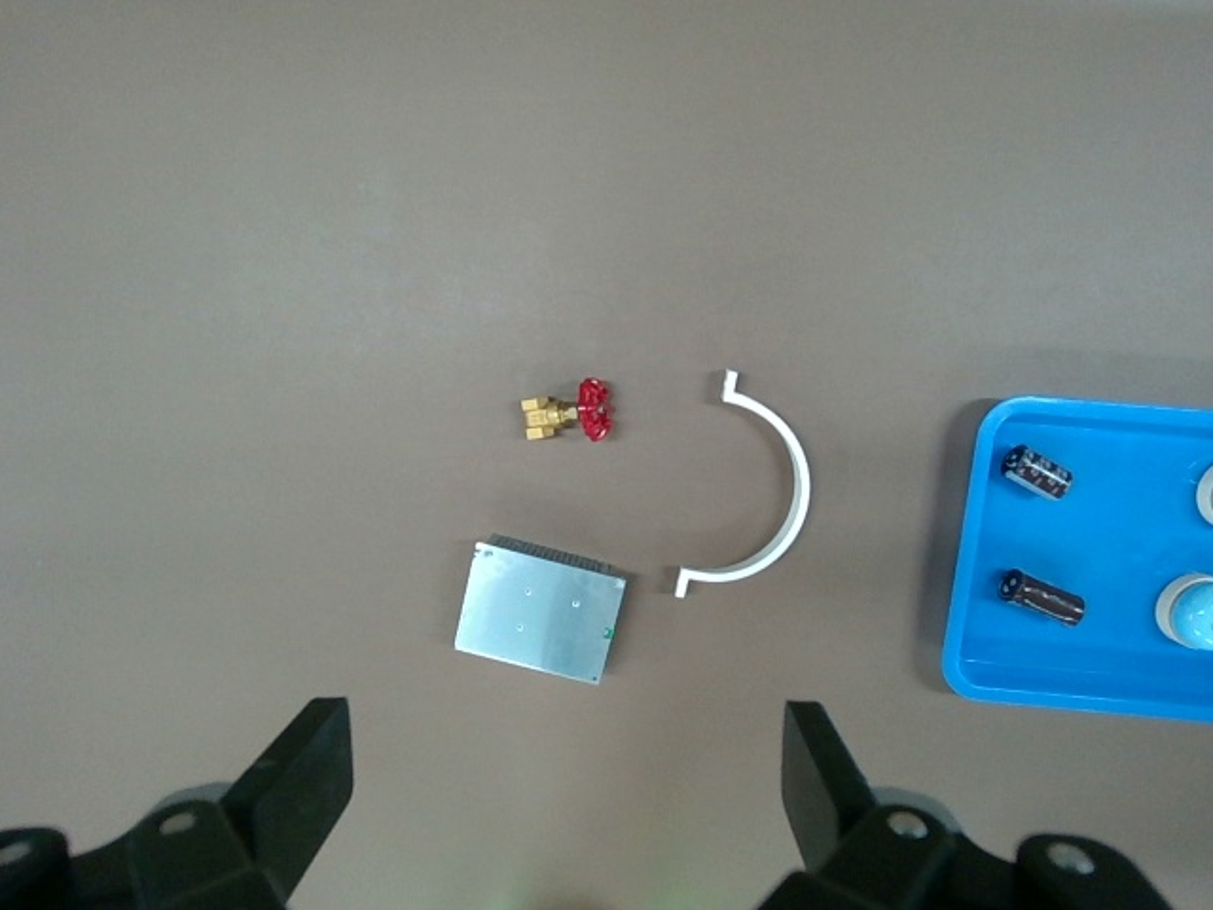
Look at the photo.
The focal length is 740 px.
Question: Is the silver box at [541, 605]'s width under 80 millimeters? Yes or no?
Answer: No

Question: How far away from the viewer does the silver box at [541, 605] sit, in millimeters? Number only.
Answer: 623

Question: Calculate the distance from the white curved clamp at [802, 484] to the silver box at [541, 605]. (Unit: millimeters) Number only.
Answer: 243

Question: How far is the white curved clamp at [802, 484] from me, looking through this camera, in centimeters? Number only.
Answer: 61.5

